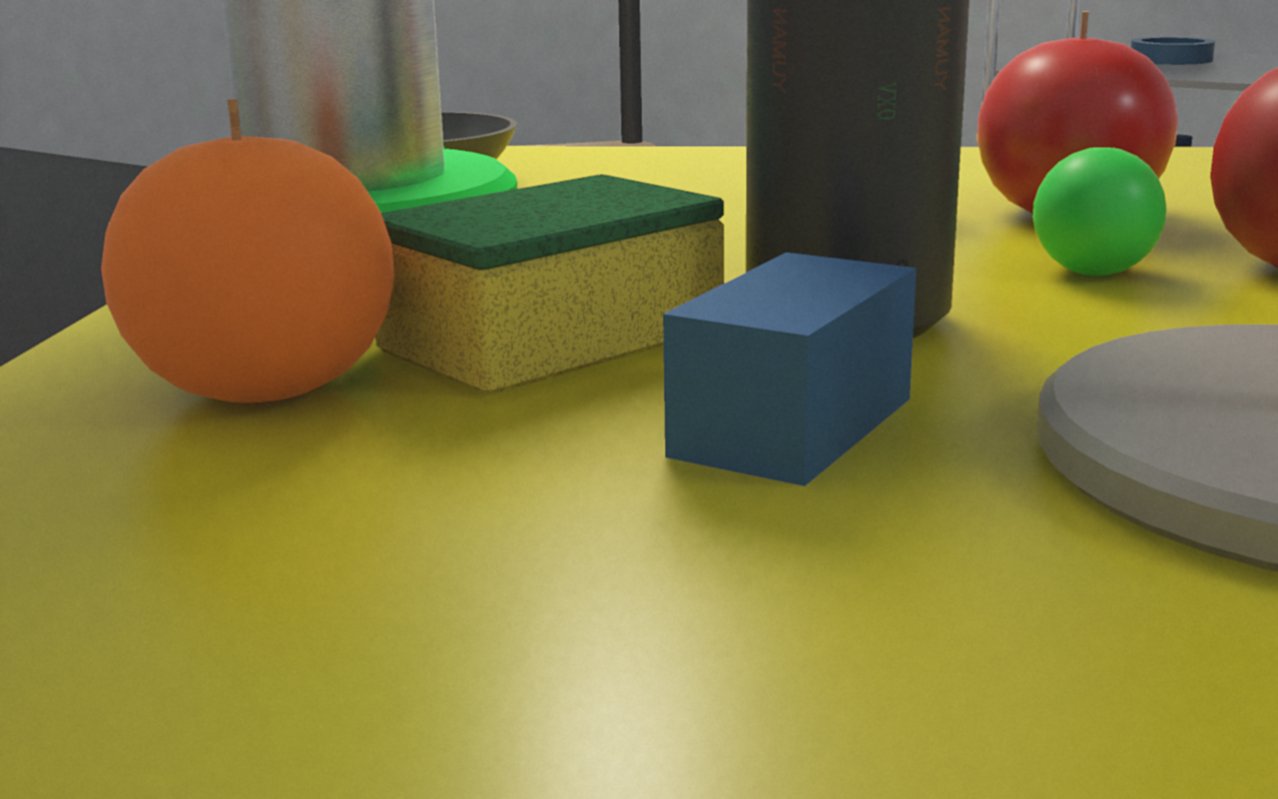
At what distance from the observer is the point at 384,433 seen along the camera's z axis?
1.156 ft

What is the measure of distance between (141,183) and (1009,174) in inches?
13.01

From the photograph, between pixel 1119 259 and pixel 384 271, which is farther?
pixel 1119 259

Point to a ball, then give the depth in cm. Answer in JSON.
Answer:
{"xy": [1099, 211], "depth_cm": 45.7}

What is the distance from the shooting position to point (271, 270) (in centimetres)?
33.9

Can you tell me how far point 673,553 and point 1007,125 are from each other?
0.32 metres

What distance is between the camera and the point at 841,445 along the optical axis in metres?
0.33

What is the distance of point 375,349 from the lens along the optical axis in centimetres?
41.9

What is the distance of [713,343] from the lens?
0.32 m

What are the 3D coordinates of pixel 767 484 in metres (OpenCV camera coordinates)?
(0.029, 0.019, 0.318)

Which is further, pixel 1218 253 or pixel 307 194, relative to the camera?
pixel 1218 253

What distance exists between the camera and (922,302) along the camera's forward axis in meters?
0.41

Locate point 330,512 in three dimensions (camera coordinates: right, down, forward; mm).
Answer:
(-67, 25, 308)

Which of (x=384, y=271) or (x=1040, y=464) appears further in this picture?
(x=384, y=271)

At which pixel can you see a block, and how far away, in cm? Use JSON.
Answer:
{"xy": [787, 365], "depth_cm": 30.9}

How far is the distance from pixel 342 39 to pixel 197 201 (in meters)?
0.13

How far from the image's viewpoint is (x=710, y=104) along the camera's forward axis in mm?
3203

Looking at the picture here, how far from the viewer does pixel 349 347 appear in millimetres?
363

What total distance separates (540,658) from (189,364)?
0.486 feet
